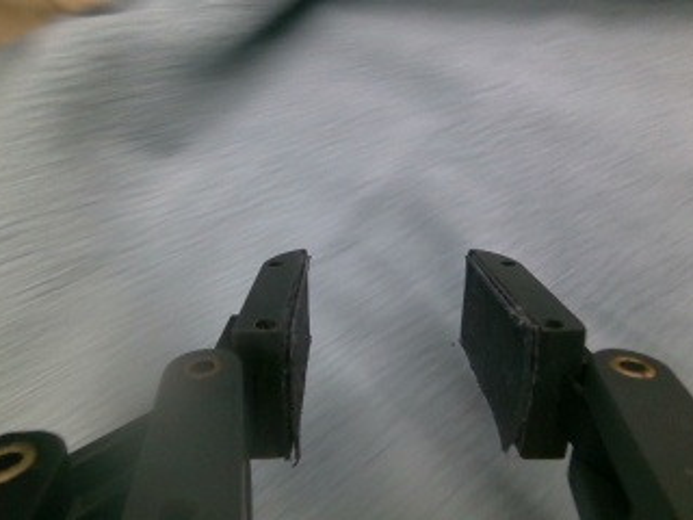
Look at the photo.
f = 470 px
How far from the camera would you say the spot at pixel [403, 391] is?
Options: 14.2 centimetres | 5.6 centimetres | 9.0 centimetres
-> 14.2 centimetres
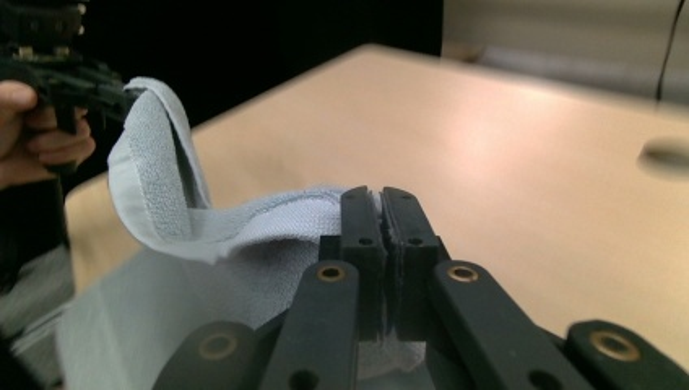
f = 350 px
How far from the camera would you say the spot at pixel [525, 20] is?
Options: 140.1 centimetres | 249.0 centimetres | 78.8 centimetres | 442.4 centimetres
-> 140.1 centimetres
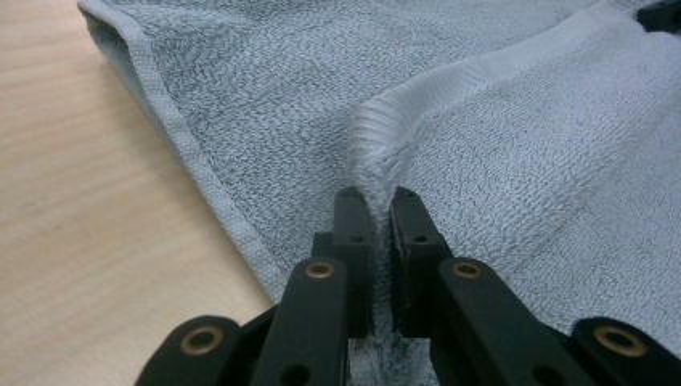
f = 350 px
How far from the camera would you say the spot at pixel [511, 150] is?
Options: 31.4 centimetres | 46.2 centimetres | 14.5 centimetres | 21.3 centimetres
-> 14.5 centimetres
